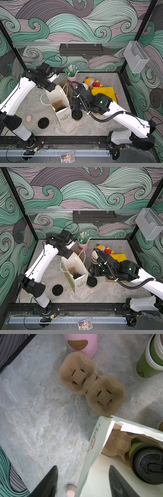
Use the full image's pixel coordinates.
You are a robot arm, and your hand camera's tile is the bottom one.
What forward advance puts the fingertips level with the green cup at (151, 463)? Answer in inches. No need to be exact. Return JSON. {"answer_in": 3}
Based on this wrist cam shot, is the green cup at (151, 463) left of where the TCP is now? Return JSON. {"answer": false}
